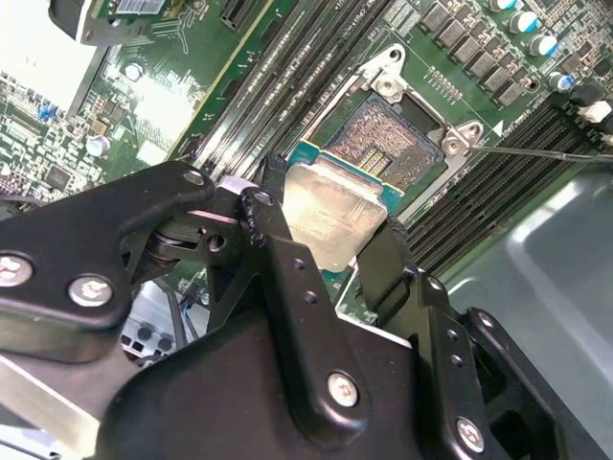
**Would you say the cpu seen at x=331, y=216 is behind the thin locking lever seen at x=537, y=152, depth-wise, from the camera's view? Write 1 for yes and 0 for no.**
0

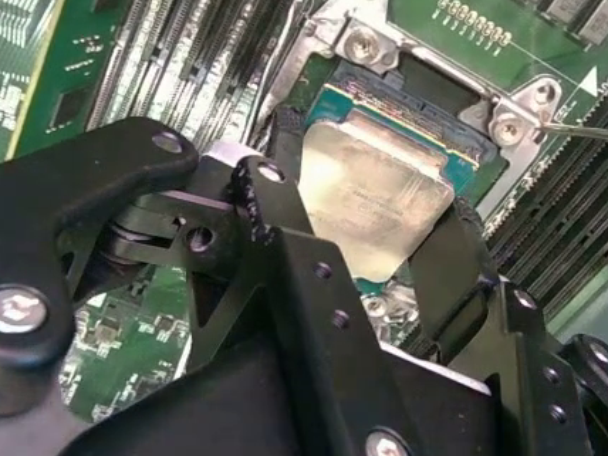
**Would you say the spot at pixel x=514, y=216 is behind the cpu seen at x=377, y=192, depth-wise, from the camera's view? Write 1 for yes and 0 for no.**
1

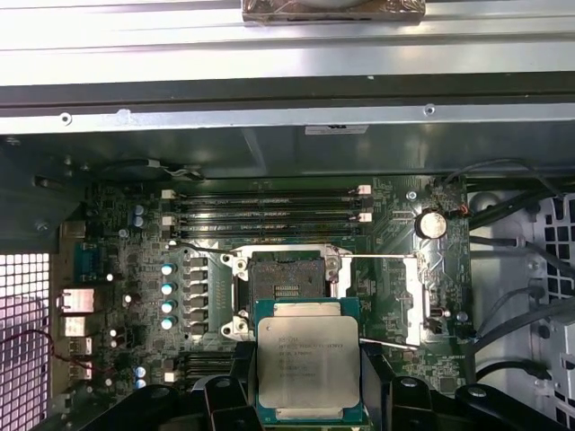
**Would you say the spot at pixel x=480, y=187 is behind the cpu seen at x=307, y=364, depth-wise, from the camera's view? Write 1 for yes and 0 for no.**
1

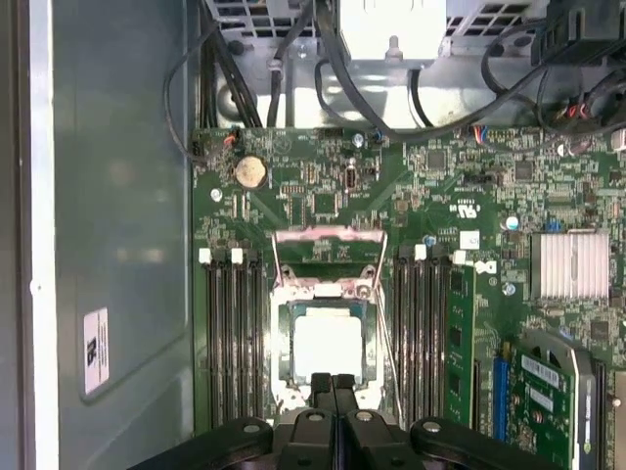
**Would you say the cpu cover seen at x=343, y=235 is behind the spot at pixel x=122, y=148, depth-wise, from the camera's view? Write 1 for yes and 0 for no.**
1

